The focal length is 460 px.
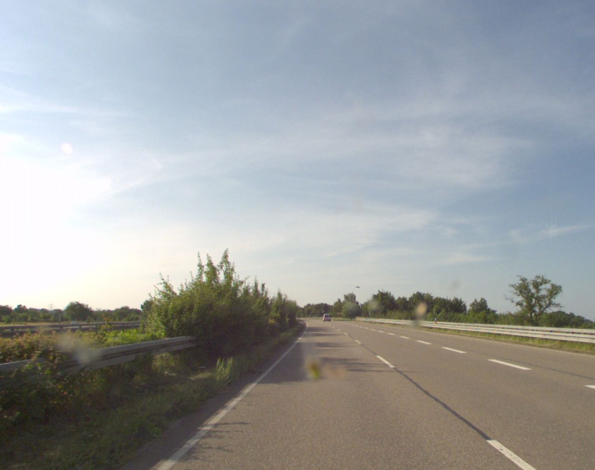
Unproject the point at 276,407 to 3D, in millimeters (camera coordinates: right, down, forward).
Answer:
(-354, 2904, 7489)

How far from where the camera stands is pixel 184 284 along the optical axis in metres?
13.8

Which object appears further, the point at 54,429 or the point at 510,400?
the point at 510,400

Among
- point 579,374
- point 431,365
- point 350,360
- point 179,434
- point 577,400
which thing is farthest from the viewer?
point 350,360

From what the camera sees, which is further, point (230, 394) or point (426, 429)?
point (230, 394)

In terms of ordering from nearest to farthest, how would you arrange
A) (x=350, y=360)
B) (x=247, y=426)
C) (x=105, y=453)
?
(x=105, y=453), (x=247, y=426), (x=350, y=360)

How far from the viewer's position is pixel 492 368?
12566mm

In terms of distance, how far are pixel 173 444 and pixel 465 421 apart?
13.3 feet

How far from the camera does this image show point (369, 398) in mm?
8096

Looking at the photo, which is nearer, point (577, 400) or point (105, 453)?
point (105, 453)

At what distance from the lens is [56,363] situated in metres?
5.56

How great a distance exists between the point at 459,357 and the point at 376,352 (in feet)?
11.7

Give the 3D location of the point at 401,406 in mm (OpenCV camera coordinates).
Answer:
(1766, 2841, 7251)

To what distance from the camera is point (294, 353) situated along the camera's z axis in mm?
19094

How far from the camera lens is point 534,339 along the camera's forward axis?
73.0 feet

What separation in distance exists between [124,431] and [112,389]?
2353 mm

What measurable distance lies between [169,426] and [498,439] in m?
4.46

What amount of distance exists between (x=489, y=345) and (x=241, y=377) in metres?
15.7

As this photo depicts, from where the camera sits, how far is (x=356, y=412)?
6.85 metres

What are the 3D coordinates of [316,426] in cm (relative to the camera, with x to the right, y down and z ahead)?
(27, 262, 600)

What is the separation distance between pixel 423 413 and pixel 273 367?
7612 mm

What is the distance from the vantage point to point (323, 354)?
18.5 metres

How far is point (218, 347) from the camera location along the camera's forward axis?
13599 millimetres
